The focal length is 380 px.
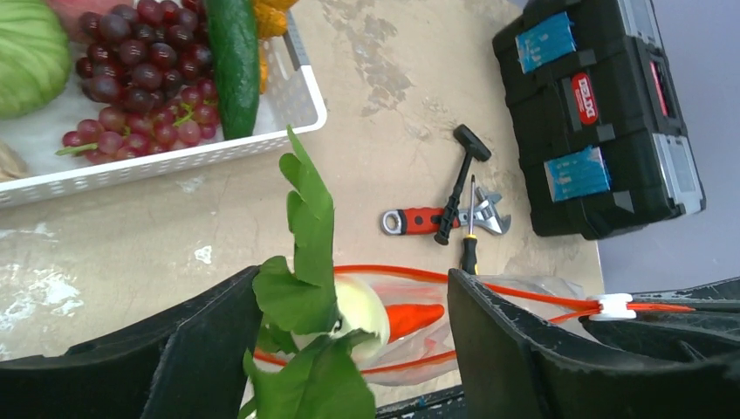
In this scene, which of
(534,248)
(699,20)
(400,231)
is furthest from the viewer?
(699,20)

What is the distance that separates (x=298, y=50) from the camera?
367mm

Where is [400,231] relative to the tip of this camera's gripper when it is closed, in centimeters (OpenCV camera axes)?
(4.0, 0.2, 34.1)

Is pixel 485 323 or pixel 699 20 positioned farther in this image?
pixel 699 20

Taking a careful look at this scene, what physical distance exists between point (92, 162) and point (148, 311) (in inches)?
5.27

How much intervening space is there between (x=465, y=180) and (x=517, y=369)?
53.3 cm

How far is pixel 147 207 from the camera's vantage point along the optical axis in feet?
1.126

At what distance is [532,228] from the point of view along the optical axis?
671mm

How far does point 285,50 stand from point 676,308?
42.0 centimetres

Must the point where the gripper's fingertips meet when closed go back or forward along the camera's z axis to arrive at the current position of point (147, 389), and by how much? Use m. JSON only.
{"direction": "back", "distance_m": 0.078}

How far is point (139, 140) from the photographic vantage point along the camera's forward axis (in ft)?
1.016

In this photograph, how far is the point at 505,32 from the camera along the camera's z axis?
67.4cm

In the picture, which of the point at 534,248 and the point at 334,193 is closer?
the point at 334,193

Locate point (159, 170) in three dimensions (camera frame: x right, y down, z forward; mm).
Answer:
(-188, -35, 326)

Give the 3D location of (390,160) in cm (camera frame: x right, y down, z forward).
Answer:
(2.2, -7.0, 51.6)

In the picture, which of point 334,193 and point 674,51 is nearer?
point 334,193

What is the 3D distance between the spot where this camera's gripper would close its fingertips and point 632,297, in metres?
0.115

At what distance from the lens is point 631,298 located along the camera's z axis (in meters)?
0.153

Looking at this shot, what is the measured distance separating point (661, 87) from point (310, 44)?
54.4 centimetres

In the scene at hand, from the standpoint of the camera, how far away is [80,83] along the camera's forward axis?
0.324 meters

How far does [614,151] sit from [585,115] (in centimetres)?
7.1

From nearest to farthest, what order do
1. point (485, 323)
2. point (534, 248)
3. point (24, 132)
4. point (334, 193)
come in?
point (485, 323)
point (24, 132)
point (334, 193)
point (534, 248)

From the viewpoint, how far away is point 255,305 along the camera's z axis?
0.132 metres

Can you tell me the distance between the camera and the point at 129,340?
0.075 metres

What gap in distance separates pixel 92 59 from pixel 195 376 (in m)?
0.319

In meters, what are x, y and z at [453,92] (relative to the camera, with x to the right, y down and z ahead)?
(0.129, -0.194, 0.618)

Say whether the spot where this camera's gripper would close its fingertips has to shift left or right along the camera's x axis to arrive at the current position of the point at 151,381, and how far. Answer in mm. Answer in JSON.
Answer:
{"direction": "left", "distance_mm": 35}
